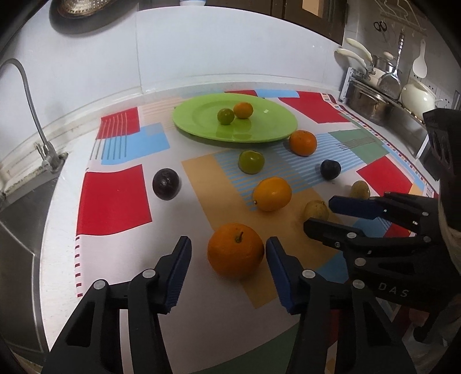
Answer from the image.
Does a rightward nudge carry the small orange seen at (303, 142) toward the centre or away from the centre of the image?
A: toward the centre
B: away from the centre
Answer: B: away from the centre
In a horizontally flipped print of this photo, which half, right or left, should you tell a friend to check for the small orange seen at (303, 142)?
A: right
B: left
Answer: B: left
